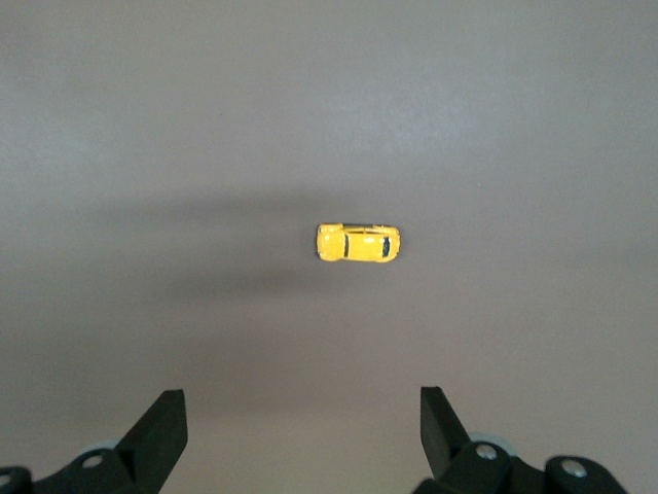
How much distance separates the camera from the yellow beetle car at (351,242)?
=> 50.1 centimeters
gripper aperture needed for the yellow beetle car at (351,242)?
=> 4.6 centimeters
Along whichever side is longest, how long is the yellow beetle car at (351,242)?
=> 10.5 centimeters
